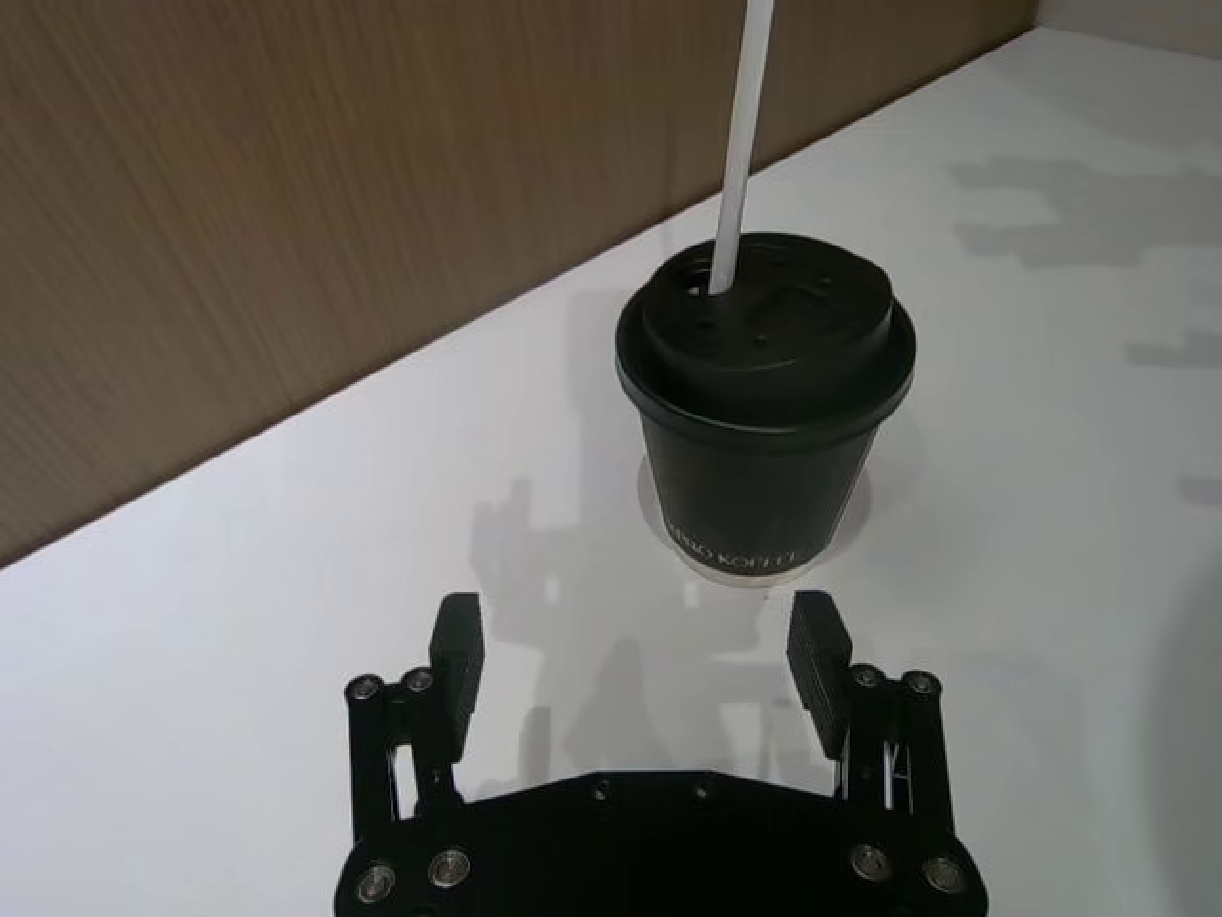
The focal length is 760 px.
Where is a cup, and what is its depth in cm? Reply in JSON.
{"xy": [766, 383], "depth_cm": 20.6}
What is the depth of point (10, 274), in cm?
26.8
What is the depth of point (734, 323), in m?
0.222
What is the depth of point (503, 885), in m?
0.093
